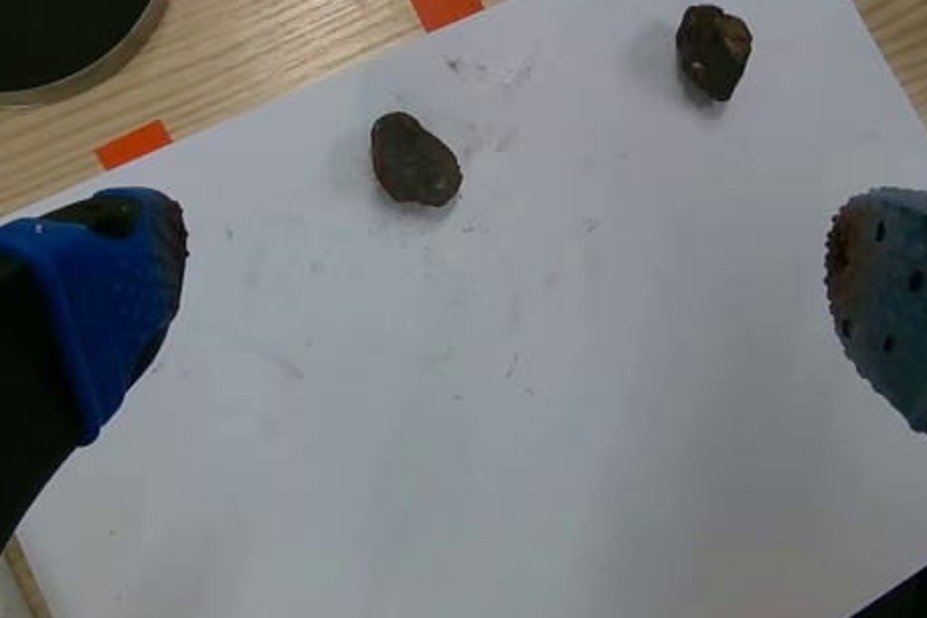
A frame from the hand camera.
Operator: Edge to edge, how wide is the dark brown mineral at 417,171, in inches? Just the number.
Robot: 0.8
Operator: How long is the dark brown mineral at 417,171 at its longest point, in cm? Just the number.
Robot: 3.0
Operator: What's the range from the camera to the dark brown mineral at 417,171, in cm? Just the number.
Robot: 21.8
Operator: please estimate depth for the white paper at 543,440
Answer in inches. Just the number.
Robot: 8.9
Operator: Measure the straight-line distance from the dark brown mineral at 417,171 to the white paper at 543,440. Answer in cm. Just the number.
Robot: 8.4
